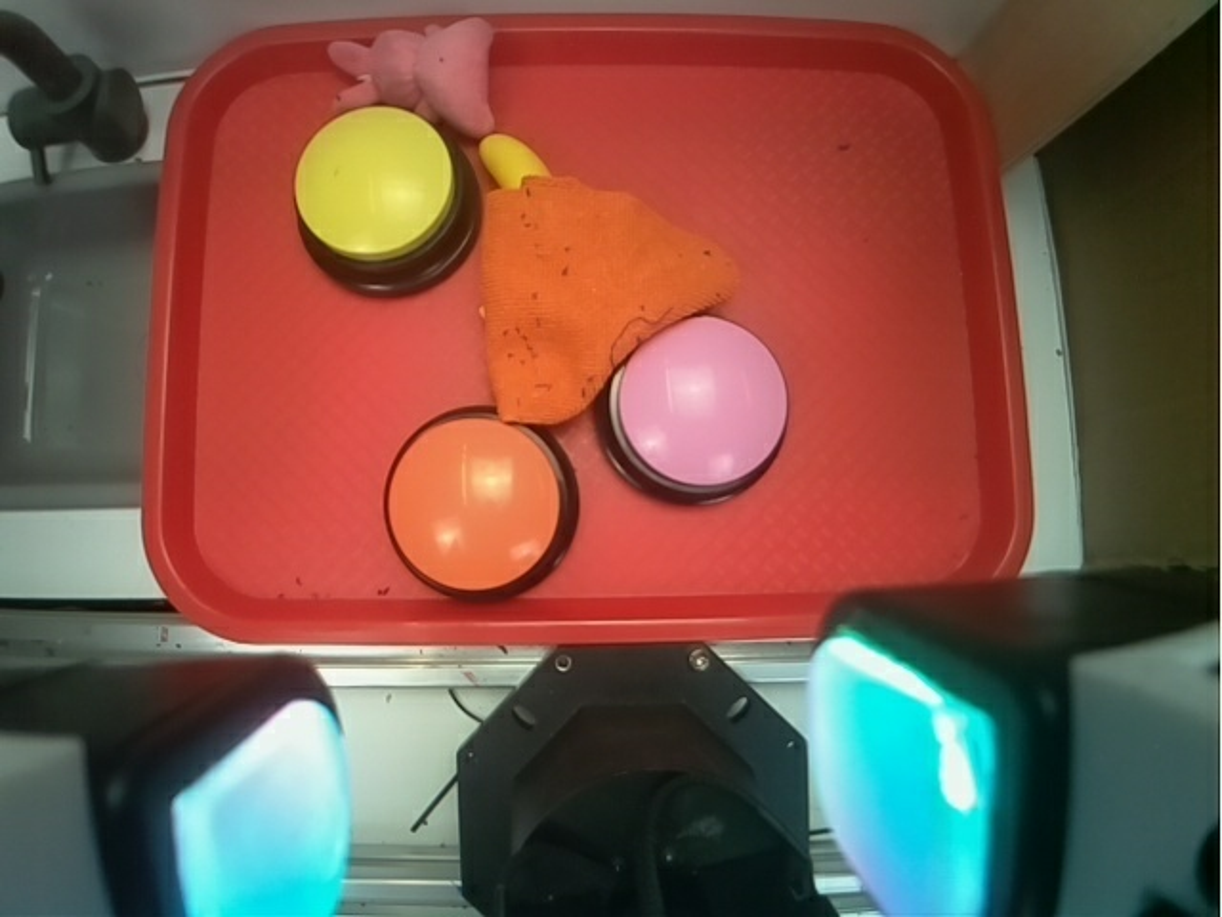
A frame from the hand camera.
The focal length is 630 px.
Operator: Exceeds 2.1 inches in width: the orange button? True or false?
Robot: True
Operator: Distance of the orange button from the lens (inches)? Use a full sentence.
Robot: The depth of the orange button is 10.6 inches.
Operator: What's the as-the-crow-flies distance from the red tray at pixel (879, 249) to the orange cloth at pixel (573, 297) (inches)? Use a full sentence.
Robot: Measured point to point, the red tray and the orange cloth are 6.6 inches apart.
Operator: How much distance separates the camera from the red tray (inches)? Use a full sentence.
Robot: Along the camera's viewing axis, the red tray is 12.4 inches out.
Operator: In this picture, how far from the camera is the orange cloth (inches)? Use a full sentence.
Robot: The estimated depth of the orange cloth from the camera is 10.6 inches.
